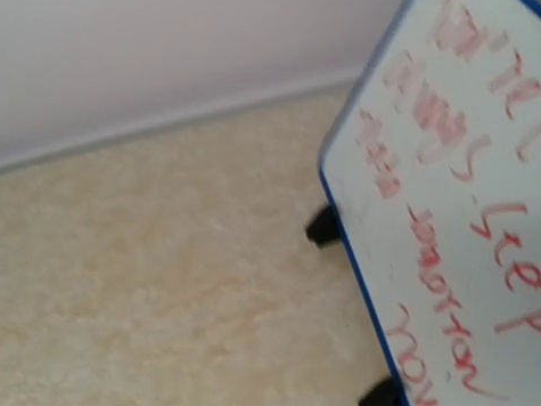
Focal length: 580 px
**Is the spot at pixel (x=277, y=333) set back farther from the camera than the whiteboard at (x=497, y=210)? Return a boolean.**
True

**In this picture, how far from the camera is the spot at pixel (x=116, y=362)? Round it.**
44 cm

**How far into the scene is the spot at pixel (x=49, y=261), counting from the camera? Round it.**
54 cm

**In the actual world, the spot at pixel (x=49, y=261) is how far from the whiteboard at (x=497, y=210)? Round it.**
42 cm

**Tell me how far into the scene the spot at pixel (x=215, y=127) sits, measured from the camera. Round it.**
59 cm

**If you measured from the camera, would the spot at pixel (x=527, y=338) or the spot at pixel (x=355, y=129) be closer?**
The spot at pixel (x=527, y=338)

